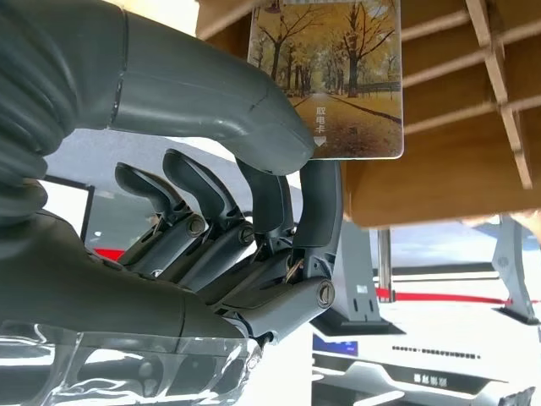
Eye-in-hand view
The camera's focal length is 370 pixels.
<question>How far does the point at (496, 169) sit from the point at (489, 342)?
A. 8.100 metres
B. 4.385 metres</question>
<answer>A.</answer>
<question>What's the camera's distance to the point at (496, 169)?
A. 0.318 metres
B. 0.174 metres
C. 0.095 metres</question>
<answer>B.</answer>
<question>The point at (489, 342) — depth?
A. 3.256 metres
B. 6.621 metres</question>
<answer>B.</answer>
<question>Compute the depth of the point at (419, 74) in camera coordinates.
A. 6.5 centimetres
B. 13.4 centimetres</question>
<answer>B.</answer>
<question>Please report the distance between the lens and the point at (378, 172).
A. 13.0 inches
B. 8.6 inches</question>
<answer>B.</answer>
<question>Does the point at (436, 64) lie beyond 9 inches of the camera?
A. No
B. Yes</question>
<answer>A.</answer>
